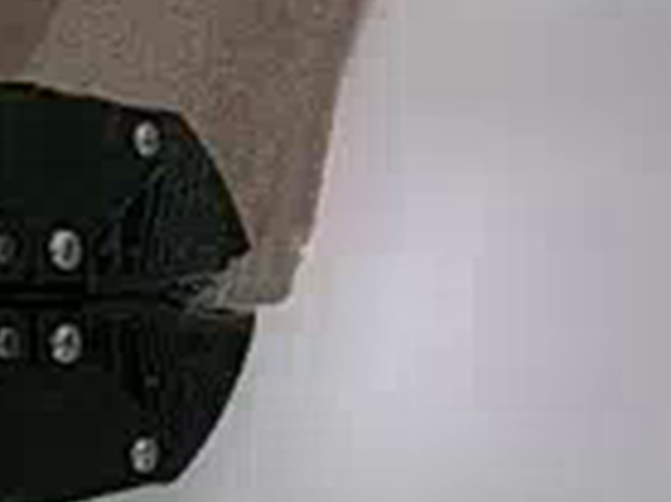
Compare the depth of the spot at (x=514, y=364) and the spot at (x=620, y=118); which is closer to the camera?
spot at (x=514, y=364)
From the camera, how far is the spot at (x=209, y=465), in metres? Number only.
0.353
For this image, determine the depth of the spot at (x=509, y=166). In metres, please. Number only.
0.514
